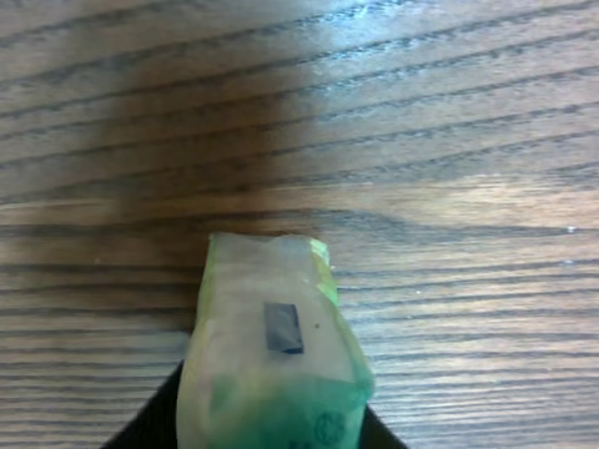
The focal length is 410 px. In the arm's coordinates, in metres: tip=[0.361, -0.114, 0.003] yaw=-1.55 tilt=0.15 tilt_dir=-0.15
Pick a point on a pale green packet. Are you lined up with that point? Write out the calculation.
Pale green packet: pixel (276, 349)
Going straight down, the gripper lands at: (253, 342)
Gap right in the picture ≈ 0.003 m
Gap up in the picture ≈ 0.025 m
Picture right, in the arm's axes = (cos(yaw), sin(yaw)) = (cos(-1.55), sin(-1.55)) = (0.021, -1.000)
Picture up, in the arm's axes = (-sin(yaw), cos(yaw)) = (1.000, 0.021)
Move = gap right · picture right + gap up · picture up = 0.003 · (0.021, -1.000) + 0.025 · (1.000, 0.021) = (0.025, -0.002) m
Goal = tip + move = (0.361, -0.114) + (0.025, -0.002) = (0.386, -0.116) m
Length of the move = √(0.025² + (-0.002)²) = 0.025 m
Lined up (within 0.02 m)? 0.025 ≥ 0.02, so no
